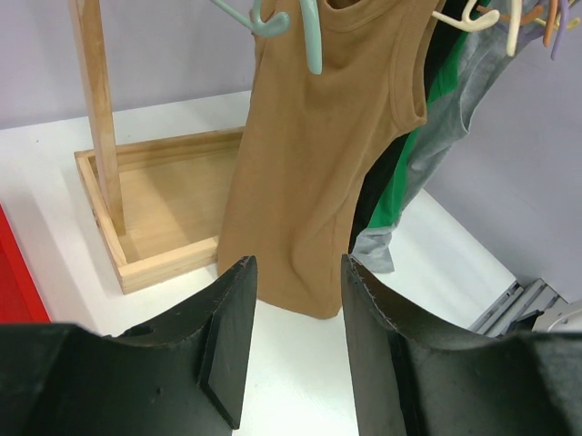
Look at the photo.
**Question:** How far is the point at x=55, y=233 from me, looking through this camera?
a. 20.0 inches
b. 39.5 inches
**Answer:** a

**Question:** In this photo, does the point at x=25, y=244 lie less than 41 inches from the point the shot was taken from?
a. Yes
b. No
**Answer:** a

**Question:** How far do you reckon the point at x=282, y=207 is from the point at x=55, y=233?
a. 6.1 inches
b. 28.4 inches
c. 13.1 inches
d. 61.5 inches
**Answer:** c

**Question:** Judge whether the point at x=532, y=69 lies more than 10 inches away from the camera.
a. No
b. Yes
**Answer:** b

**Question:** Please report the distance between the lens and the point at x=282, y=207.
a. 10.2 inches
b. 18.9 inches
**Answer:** b

